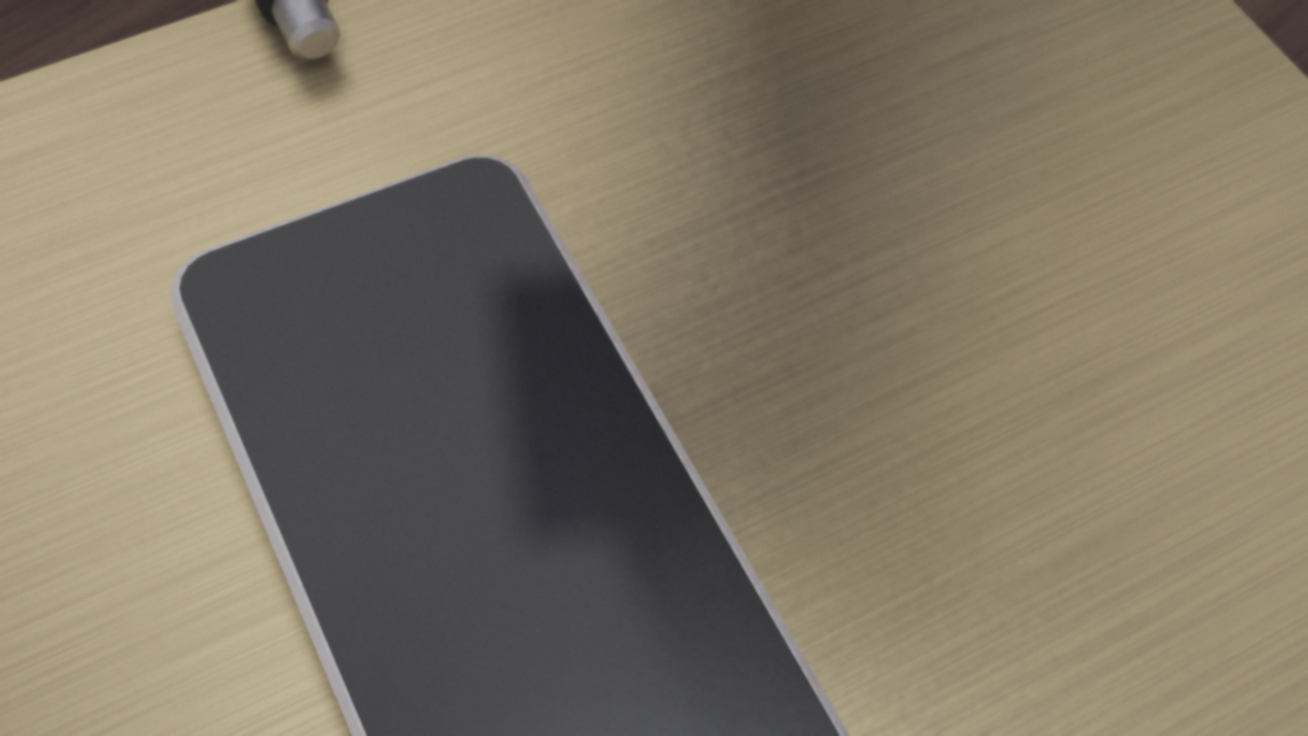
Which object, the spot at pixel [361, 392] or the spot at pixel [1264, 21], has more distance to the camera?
The more distant is the spot at pixel [1264, 21].
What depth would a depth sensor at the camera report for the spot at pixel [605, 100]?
The spot at pixel [605, 100] sits about 13.2 in away.
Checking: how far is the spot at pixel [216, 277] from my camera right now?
Close to 11.7 in.
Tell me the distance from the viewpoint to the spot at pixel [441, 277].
11.8 in.
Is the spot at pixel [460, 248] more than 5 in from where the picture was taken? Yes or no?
yes
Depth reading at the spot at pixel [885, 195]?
About 12.8 in.
